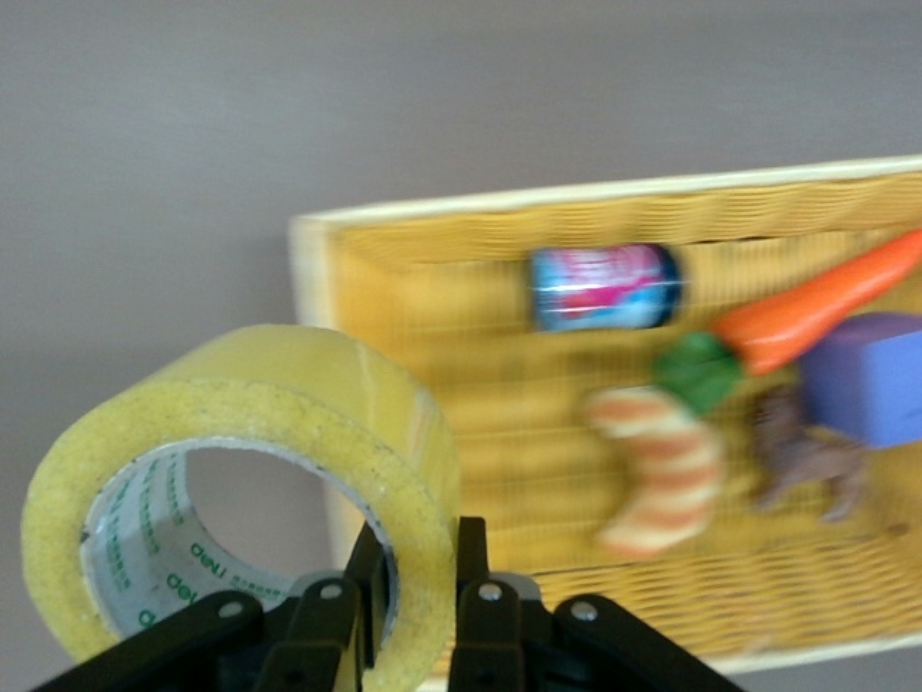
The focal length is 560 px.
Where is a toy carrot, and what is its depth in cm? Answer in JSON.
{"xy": [772, 330], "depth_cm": 31.6}
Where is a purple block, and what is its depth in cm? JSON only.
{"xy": [862, 374], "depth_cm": 30.8}
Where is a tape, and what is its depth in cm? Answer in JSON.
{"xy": [120, 551], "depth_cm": 14.6}
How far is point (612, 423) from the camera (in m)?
0.336
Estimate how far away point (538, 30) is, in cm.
31.1
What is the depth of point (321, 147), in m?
0.317
